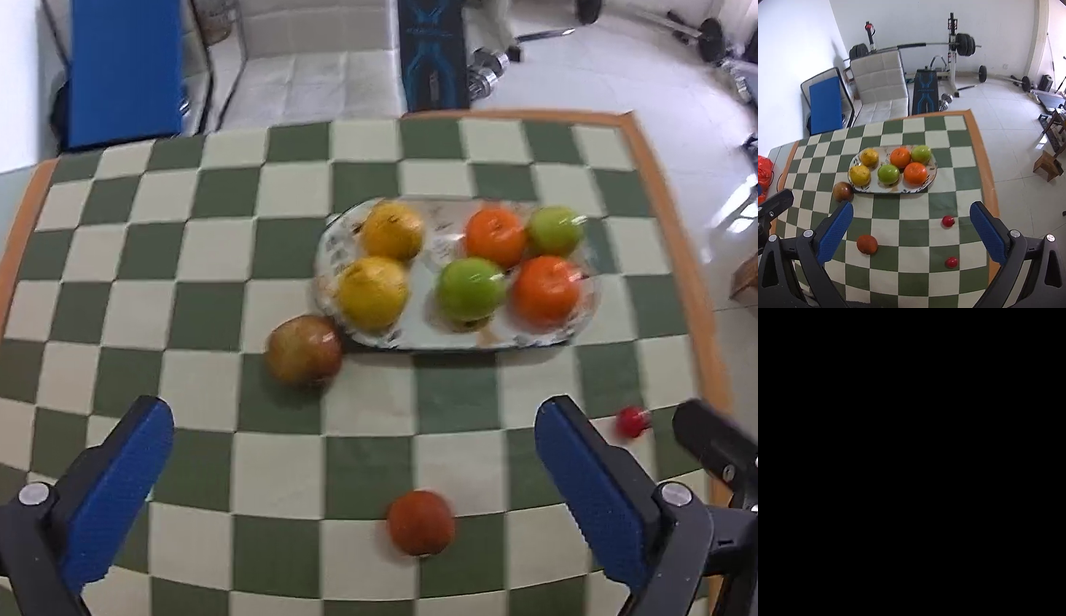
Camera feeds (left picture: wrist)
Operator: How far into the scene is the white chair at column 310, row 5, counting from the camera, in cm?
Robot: 88.8
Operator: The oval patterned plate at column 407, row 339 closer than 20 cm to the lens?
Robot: no
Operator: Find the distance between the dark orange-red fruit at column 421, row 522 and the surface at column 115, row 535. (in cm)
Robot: 27.2
